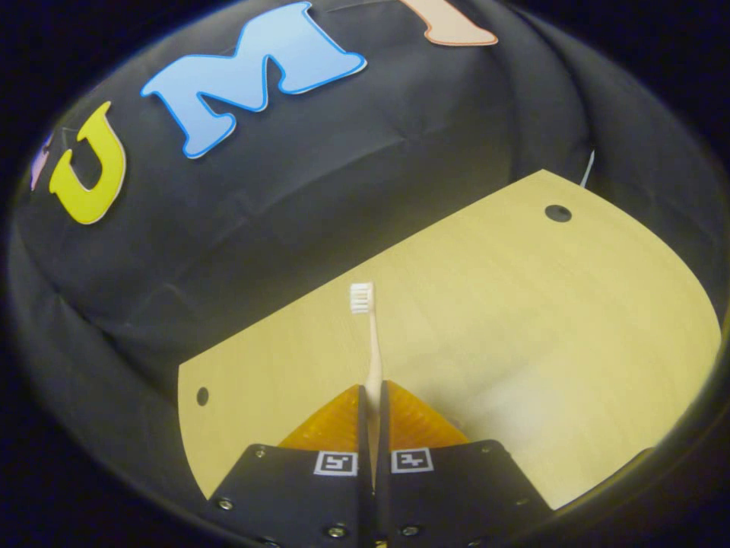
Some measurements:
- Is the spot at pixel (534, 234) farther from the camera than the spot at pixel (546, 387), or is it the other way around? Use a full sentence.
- Of the spot at pixel (534, 234) and the spot at pixel (546, 387), the one sitting further away is the spot at pixel (534, 234).
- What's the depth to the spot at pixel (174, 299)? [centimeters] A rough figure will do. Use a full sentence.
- The camera is separated from the spot at pixel (174, 299) by 47 cm.
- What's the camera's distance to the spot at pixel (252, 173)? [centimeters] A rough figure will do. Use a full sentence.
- The depth at the spot at pixel (252, 173) is 35 cm.
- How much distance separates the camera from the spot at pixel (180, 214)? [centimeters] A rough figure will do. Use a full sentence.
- The spot at pixel (180, 214) is at a depth of 35 cm.
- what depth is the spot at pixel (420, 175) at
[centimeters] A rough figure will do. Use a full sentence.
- Along the camera's viewing axis, the spot at pixel (420, 175) is 41 cm out.
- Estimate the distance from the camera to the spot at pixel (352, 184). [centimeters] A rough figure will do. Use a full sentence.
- Relative to the camera, the spot at pixel (352, 184) sits at a depth of 40 cm.
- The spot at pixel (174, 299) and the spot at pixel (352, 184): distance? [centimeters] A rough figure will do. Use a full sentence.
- The distance from the spot at pixel (174, 299) to the spot at pixel (352, 184) is 52 cm.
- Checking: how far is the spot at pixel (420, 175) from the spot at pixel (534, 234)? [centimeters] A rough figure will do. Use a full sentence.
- A straight line from the spot at pixel (420, 175) to the spot at pixel (534, 234) would be 24 cm long.
